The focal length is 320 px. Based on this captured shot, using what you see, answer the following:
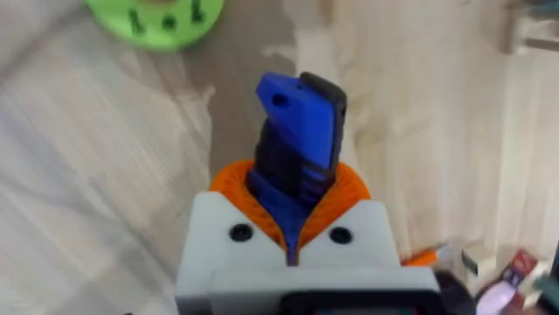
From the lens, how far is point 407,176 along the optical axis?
363 millimetres

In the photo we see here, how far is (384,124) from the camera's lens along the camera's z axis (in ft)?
1.058

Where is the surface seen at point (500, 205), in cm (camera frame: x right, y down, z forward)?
(30.1, 7.2, 44.0)

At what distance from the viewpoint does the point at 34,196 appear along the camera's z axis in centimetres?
25.2

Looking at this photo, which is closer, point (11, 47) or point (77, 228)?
point (11, 47)

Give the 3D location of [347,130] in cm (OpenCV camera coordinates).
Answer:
(6.2, -2.2, 31.2)

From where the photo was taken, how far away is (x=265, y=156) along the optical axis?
0.557 ft

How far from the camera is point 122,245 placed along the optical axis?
293mm

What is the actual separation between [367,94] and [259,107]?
0.342 ft

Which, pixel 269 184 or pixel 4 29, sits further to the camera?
pixel 4 29

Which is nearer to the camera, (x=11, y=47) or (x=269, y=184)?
(x=269, y=184)

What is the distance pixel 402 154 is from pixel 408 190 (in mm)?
52

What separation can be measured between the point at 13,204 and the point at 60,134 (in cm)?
7.1

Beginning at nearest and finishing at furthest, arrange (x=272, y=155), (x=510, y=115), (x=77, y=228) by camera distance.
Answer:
1. (x=272, y=155)
2. (x=77, y=228)
3. (x=510, y=115)

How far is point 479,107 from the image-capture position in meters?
0.351

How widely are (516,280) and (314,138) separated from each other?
54.6 centimetres

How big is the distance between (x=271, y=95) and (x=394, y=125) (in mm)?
205

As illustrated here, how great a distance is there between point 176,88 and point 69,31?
0.077 metres

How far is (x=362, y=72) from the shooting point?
0.955ft

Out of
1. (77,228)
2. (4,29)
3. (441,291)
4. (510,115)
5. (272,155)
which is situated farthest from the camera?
(441,291)

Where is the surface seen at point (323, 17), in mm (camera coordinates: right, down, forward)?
(33, -111, 261)

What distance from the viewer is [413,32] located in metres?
0.290

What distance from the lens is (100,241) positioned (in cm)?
28.6
